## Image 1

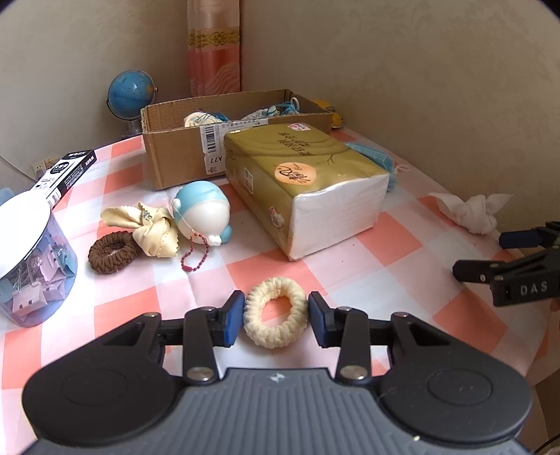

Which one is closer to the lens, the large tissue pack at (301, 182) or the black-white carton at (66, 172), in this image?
The large tissue pack.

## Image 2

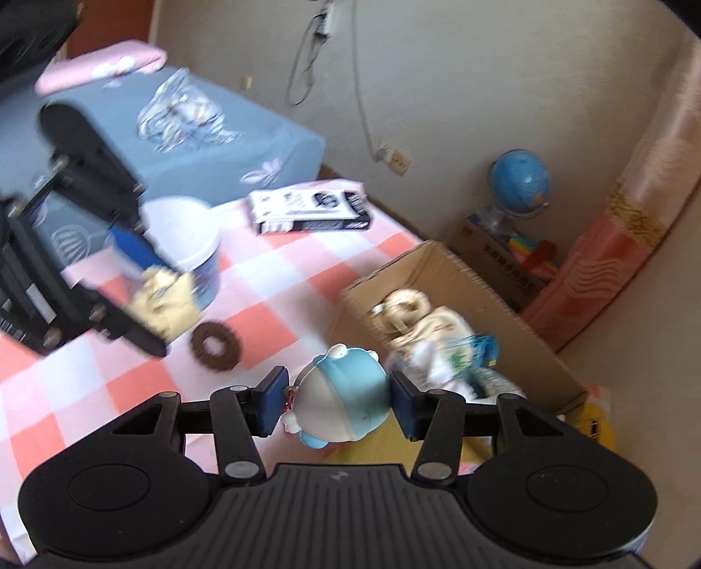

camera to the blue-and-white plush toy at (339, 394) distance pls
~12.8 cm.

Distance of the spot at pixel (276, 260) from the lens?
~35.4 cm.

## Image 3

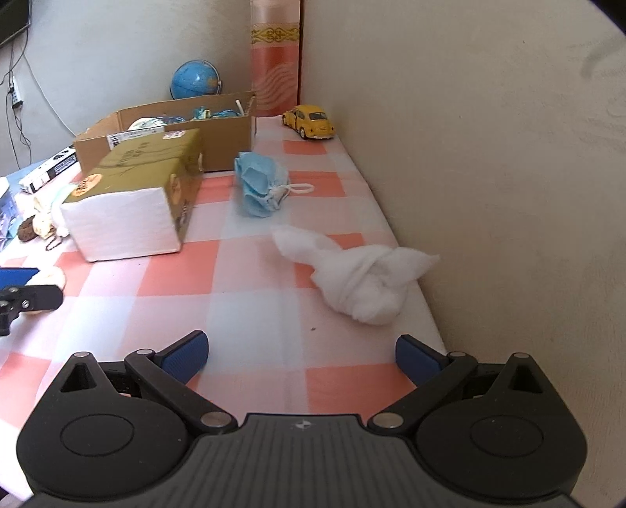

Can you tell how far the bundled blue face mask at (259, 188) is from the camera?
~22.9 cm.

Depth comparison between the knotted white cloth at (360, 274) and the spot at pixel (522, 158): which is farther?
The knotted white cloth at (360, 274).

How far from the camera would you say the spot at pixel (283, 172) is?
~25.4 cm.

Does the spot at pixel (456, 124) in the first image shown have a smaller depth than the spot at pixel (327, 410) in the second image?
No.

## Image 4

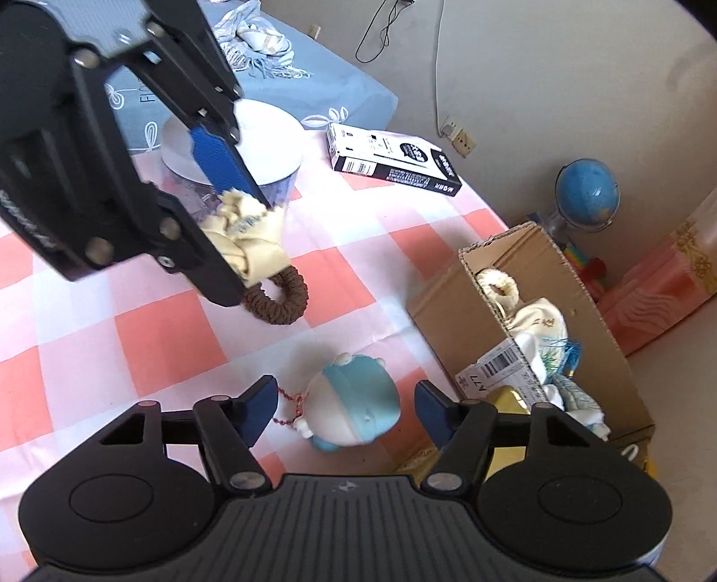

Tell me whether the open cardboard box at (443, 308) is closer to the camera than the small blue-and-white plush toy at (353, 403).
No.

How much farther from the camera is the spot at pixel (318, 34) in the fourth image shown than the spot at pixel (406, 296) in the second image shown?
107.4 cm.

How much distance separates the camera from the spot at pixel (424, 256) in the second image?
~33.1 cm.

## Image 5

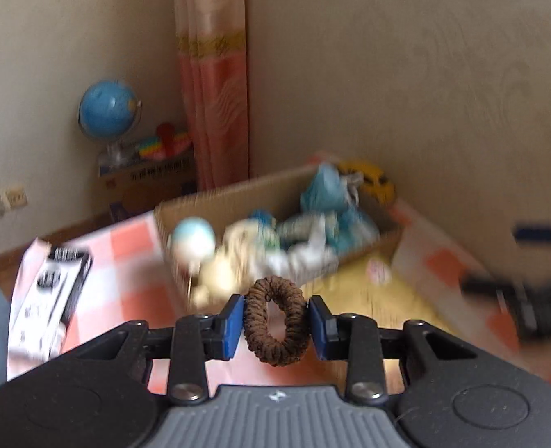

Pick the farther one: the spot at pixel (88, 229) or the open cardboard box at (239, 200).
The spot at pixel (88, 229).

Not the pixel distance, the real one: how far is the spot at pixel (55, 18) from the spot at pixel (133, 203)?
~74.8 cm.

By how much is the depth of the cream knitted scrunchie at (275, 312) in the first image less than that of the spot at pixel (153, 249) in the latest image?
20.0 cm.

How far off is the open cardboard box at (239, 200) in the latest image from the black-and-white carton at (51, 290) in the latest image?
~24.7 cm.

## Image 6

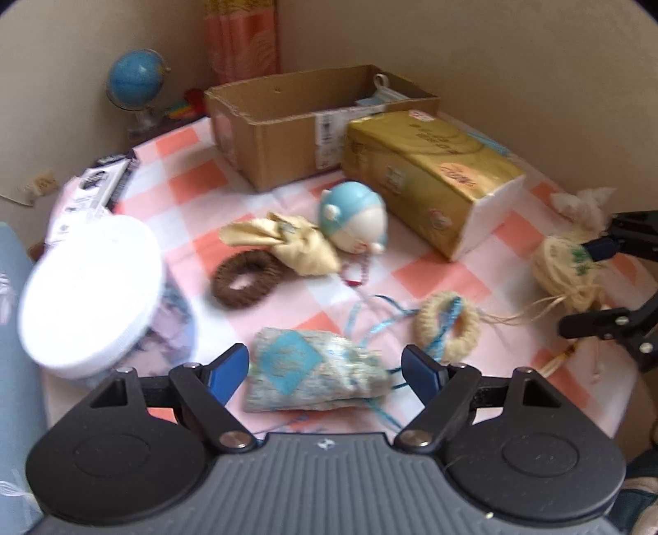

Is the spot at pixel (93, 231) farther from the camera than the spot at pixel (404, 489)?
Yes.

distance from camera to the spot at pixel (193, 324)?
~18.2 cm.

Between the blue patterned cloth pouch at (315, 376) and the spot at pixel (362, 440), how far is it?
~8.1 cm.

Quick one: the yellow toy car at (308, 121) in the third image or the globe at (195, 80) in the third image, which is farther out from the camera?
The globe.

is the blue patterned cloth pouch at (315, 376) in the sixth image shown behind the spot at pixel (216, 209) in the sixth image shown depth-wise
No.

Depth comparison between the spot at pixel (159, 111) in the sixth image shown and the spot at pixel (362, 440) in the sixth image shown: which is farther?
The spot at pixel (159, 111) in the sixth image shown.

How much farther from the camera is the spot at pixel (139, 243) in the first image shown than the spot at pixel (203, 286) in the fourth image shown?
6.2 cm.

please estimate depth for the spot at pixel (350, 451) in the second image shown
~17.6 cm.

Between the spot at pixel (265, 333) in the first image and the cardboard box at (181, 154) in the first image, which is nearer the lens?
The spot at pixel (265, 333) in the first image.

